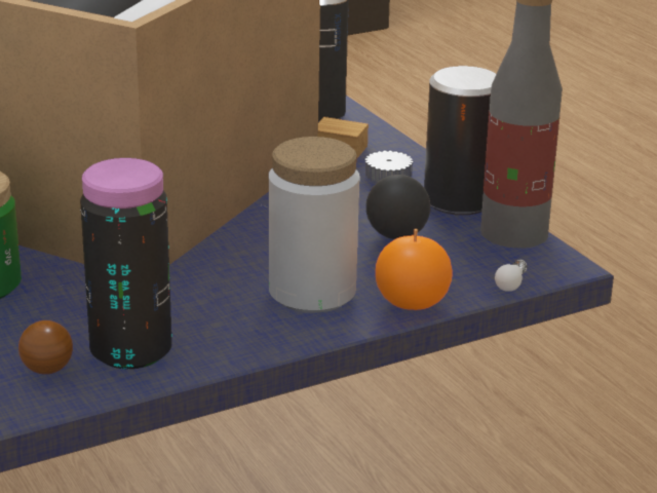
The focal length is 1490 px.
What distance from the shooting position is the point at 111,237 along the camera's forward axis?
3.460ft

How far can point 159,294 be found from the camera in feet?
3.58

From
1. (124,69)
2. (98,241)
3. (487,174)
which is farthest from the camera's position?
(487,174)

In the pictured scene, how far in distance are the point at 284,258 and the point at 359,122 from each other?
344mm

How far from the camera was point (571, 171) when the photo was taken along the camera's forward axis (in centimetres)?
292.2

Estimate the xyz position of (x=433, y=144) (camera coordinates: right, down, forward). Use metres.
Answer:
(0.094, -0.092, 1.336)

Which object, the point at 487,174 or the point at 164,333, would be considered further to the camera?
the point at 487,174

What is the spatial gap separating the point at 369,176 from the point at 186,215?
22.7cm

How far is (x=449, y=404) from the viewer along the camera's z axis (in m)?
2.18

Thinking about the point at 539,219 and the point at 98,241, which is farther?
the point at 539,219

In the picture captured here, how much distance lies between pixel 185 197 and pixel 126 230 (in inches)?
8.23

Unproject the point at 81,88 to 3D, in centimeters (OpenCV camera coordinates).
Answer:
(-19.6, -12.5, 118.2)

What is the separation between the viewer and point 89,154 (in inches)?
47.47

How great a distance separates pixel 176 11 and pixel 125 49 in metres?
0.06

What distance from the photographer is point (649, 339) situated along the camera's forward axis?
2352 mm

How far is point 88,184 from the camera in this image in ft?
3.45

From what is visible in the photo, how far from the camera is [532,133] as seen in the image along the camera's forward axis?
1250mm
